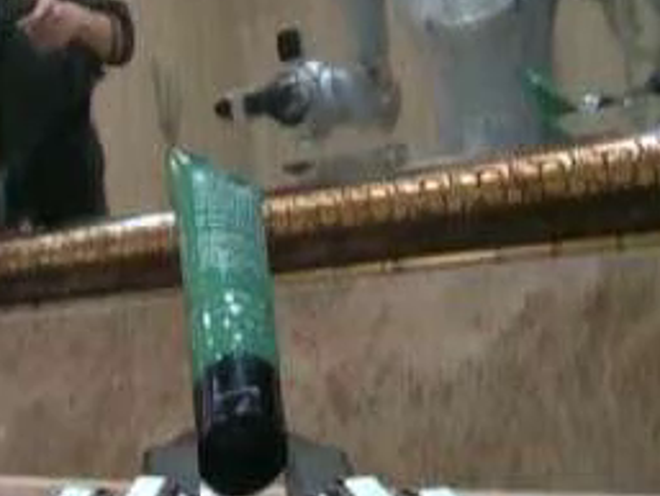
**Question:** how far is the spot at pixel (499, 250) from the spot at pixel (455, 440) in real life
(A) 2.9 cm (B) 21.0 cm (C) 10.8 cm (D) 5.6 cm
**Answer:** C

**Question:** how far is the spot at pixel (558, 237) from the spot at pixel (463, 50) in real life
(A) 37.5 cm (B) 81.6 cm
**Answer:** B

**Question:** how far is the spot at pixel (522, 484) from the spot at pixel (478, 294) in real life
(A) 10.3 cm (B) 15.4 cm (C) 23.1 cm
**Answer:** A

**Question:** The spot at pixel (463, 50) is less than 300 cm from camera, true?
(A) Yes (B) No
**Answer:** A

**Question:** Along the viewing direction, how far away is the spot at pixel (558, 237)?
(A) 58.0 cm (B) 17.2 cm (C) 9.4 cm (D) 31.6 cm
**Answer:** A

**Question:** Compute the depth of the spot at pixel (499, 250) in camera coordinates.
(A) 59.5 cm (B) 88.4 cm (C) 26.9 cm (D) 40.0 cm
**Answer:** A

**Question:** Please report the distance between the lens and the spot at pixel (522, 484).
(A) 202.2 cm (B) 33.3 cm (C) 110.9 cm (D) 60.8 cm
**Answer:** D

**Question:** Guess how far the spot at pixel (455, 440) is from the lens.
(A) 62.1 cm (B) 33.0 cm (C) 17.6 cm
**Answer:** A

